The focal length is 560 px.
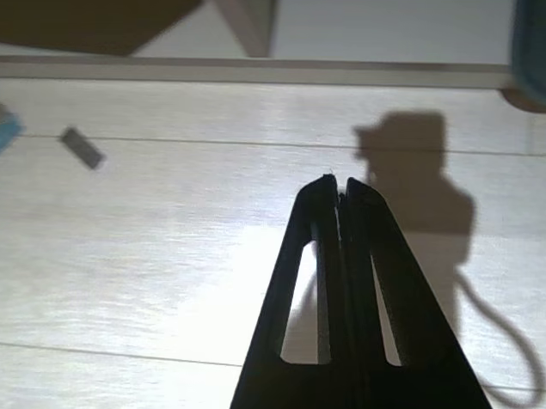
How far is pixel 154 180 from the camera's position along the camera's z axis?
1.692 feet

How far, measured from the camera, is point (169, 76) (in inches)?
19.59

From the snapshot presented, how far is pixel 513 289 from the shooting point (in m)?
0.467

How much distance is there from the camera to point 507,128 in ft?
1.552

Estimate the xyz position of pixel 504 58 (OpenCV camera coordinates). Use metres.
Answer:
(0.170, -0.107, 0.405)

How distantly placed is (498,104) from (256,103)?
210 mm

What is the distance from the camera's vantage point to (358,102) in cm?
49.2

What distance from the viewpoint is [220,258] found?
504 millimetres

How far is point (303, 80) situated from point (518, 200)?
21.1 centimetres

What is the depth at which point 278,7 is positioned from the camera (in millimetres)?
429

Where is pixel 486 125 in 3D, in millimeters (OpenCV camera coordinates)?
(184, -68, 476)

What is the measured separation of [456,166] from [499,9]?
13.2 centimetres

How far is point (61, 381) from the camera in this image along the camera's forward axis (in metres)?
0.519

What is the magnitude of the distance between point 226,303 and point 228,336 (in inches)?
1.16

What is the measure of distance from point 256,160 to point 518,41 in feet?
0.759

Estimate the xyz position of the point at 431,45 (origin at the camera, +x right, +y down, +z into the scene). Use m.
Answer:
(0.118, -0.118, 0.413)

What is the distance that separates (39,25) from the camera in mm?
456

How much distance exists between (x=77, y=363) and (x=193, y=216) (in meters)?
0.176
